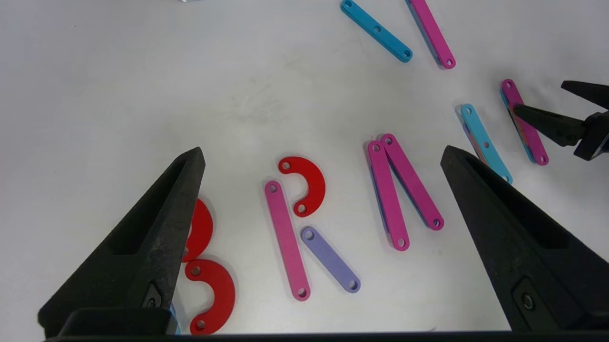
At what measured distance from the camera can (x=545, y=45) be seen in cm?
47.6

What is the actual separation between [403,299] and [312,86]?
26.9 centimetres

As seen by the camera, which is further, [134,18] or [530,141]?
[530,141]

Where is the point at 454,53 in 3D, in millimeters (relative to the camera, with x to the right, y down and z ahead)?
(217, -163, 433)

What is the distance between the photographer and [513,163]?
414 mm

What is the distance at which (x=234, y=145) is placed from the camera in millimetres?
339

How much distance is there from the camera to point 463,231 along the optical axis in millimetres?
377

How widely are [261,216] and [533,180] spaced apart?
37.1cm

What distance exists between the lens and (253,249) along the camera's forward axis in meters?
0.32

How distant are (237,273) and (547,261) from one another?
282mm

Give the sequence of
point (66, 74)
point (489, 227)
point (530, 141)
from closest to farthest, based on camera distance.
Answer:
point (489, 227)
point (66, 74)
point (530, 141)

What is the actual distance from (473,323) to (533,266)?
35.0cm

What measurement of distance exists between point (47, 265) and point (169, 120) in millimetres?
175

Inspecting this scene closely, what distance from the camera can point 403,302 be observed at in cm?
34.2

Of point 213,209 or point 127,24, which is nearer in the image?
point 213,209

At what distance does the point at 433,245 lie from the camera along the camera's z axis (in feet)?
1.20

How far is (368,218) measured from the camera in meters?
0.35

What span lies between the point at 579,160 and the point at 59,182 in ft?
2.14

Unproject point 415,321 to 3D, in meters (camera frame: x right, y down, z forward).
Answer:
(0.127, 0.171, 0.341)

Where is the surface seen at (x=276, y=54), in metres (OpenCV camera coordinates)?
(-0.031, -0.139, 0.373)

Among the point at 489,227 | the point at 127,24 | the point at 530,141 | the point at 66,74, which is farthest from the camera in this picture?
the point at 530,141

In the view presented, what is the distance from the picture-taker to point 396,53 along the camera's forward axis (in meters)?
0.41

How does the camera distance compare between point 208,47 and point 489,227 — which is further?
point 208,47
